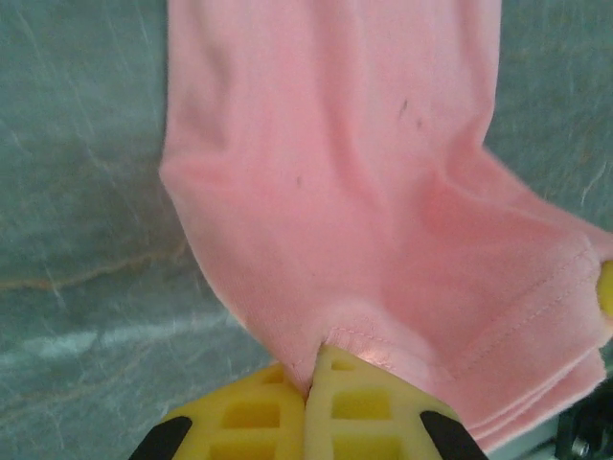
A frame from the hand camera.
Length of the straight line joining the surface at (x=404, y=92) and the surface at (x=15, y=333) in meters?

0.183m

From the camera, how far is the surface at (x=404, y=92) in meters?

0.179m

Tell me which of the surface at (x=382, y=283) and the surface at (x=191, y=78) sits nearer to the lens.

The surface at (x=191, y=78)

How far is the surface at (x=131, y=169) located from the surface at (x=382, y=283) in meters?

0.117m

distance from camera to the surface at (x=149, y=127) in meters?

0.133m

distance camera the surface at (x=131, y=169)
(Unit: meters)

0.132m

Please report the distance between the lens and the surface at (x=15, y=333). (Unit: meters)

0.123m

need distance the surface at (x=235, y=238) to the surface at (x=191, y=78)
(Unit: meters)

0.060m

